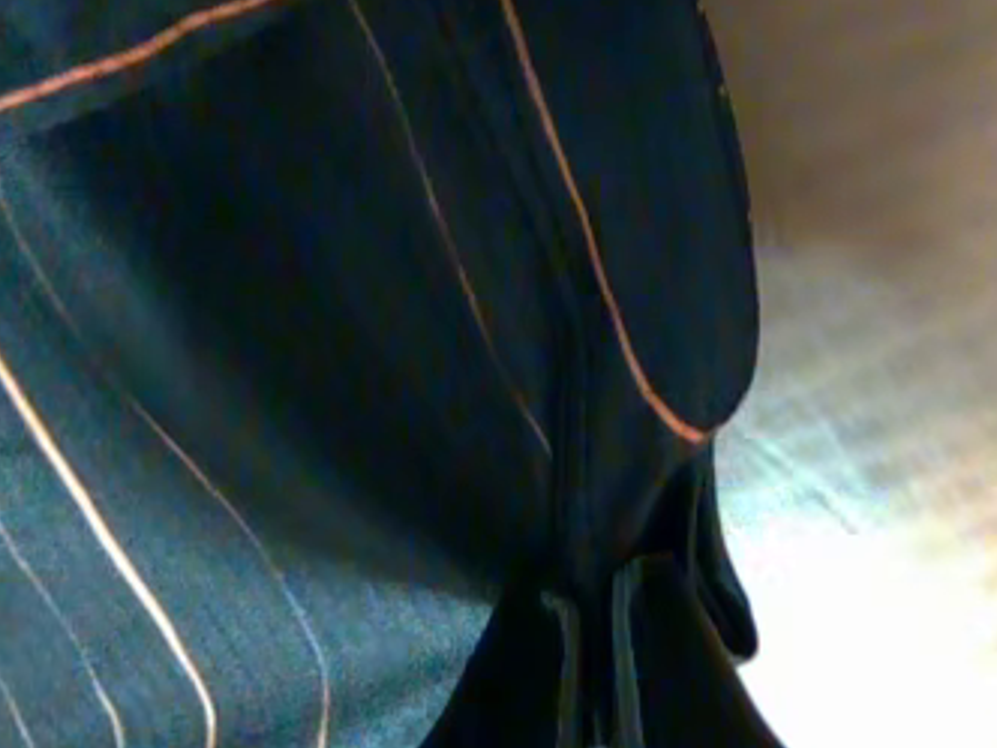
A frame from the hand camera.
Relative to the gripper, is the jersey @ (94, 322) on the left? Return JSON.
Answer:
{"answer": true}
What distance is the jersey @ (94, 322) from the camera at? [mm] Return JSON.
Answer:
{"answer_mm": 87}
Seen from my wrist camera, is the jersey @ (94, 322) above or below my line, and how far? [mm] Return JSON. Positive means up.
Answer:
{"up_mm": 29}
